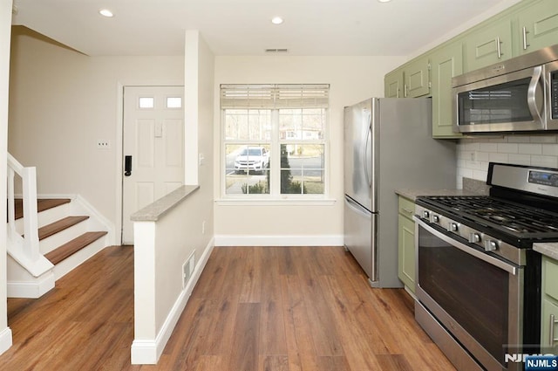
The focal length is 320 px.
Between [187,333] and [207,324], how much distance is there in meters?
0.17

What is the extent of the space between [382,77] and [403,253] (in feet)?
7.80

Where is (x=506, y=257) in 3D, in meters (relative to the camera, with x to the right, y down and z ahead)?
(1.04, 0.33, 1.48)

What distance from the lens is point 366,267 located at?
10.4 ft

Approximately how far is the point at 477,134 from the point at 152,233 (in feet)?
7.68

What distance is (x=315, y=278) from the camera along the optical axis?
321 cm

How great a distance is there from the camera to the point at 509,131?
1.96 metres

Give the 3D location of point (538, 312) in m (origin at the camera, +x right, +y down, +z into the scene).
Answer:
(1.12, 0.55, 1.40)

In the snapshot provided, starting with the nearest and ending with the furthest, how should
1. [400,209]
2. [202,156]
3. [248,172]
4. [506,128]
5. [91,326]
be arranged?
[506,128] < [91,326] < [400,209] < [202,156] < [248,172]

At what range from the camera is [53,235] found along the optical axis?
3.42 m

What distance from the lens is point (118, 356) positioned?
1.99m

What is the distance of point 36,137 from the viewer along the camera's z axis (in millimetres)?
4098

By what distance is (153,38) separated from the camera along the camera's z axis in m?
3.45

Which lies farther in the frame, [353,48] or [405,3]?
[353,48]

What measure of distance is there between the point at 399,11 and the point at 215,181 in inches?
109

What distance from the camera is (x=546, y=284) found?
137 cm

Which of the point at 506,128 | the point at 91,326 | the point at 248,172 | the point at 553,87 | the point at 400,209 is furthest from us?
the point at 248,172

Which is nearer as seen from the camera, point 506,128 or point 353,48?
point 506,128

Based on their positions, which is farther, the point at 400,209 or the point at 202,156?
the point at 202,156

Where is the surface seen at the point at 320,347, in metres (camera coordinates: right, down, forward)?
(0.27, 1.04, 2.08)

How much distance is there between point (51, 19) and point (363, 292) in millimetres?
3760

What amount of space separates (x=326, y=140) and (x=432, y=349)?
2762 millimetres

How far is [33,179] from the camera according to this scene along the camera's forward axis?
9.39 ft
